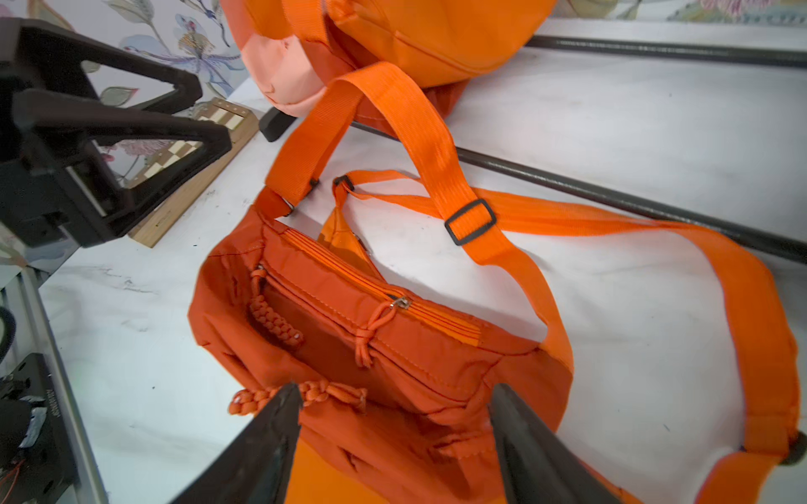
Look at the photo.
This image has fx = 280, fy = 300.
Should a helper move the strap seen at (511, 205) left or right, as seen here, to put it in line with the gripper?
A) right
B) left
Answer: B
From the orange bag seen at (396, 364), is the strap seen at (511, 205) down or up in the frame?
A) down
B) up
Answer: B
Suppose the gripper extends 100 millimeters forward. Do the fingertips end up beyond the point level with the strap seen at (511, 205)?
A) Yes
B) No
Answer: B
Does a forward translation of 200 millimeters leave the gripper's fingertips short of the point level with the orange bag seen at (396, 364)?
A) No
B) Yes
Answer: A
